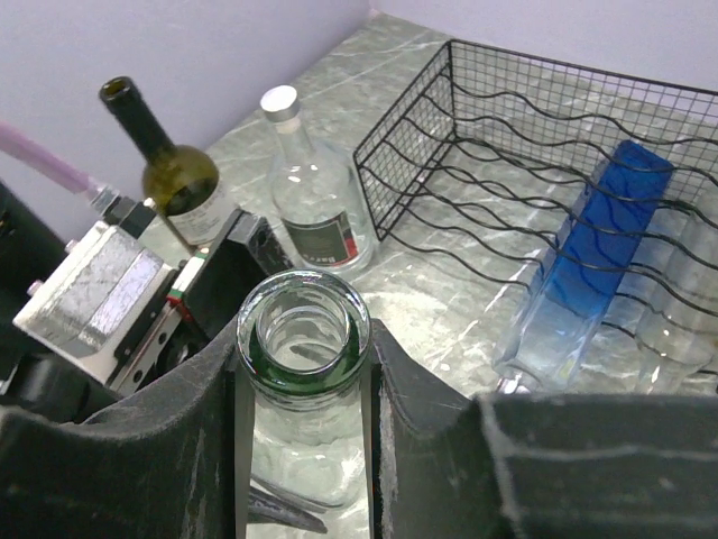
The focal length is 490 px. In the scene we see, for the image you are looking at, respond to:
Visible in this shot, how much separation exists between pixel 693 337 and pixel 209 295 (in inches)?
17.76

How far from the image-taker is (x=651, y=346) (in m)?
0.47

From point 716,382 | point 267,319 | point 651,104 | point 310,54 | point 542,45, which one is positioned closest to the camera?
point 267,319

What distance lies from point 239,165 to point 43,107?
264 millimetres

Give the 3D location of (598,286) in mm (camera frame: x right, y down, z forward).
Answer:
(218, 16, 455)

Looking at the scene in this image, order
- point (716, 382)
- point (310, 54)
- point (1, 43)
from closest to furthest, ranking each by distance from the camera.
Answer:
point (716, 382), point (1, 43), point (310, 54)

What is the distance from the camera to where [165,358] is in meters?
0.23

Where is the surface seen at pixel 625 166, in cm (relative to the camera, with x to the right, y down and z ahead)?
(27.1, -10.5, 50.7)

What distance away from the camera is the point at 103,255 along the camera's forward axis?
16.9 cm

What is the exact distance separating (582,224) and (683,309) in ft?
0.42

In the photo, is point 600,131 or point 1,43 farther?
point 600,131

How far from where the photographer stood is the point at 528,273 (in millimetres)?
544

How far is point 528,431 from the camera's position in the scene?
3.3 cm

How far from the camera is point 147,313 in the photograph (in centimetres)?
20.7

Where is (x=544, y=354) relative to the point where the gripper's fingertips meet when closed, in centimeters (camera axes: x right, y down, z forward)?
(18.3, 6.0, 30.6)

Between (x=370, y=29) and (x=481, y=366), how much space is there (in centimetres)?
64.0

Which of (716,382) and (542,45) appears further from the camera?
(542,45)

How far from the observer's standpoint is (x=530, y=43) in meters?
0.71

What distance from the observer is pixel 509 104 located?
2.259ft

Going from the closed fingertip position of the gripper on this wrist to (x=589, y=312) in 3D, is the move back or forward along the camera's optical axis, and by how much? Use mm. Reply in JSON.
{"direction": "forward", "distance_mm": 298}

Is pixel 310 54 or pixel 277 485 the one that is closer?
pixel 277 485

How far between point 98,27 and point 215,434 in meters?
0.67

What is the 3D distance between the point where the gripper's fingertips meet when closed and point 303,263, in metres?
0.44

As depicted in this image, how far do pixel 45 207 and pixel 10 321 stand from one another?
1.725 ft

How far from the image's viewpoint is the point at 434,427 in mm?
65

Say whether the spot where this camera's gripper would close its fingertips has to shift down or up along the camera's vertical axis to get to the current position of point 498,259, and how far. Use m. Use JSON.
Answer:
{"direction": "up", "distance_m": 0.029}

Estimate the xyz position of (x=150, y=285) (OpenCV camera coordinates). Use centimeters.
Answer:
(-8.6, 0.7, 19.6)
